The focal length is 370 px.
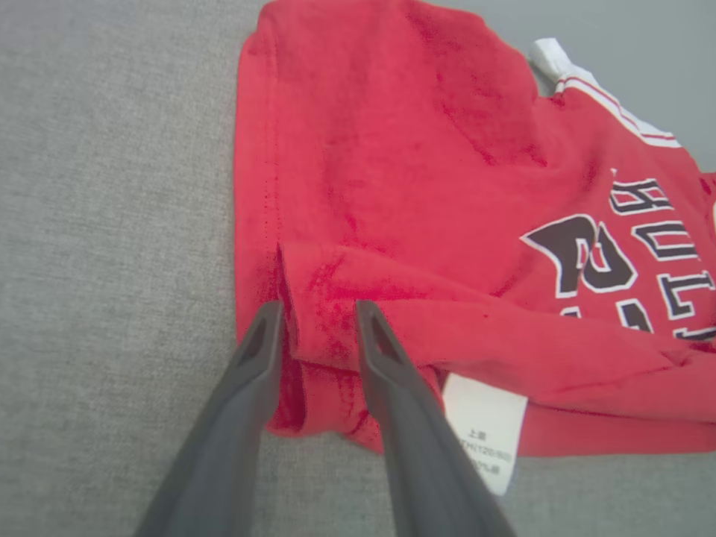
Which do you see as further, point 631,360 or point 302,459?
point 631,360

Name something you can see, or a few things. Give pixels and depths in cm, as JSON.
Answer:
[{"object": "grey bench", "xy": [36, 223], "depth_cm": 10.6}, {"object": "red garment", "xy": [416, 187], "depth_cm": 16.7}, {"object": "white label", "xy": [483, 432], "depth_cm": 12.2}]

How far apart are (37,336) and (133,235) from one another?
4.1 cm

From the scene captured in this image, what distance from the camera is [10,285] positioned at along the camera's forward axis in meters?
0.097

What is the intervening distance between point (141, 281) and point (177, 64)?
0.103m

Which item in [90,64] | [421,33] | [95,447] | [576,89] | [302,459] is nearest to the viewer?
[95,447]

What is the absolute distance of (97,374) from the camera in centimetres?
9.8

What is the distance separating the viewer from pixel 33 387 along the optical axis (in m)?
0.090

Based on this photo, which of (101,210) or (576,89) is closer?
(101,210)

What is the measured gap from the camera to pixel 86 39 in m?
0.142

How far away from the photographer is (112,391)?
0.098 m

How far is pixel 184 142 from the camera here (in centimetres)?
13.9

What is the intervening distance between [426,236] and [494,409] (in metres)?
0.073

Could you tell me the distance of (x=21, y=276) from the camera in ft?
0.324

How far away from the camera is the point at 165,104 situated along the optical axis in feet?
0.468

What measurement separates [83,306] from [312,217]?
0.083 m

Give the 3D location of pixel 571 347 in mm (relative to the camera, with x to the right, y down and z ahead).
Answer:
(81, 30, 144)

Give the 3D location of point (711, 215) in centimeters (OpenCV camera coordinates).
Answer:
(27.0, -4.1, 29.4)
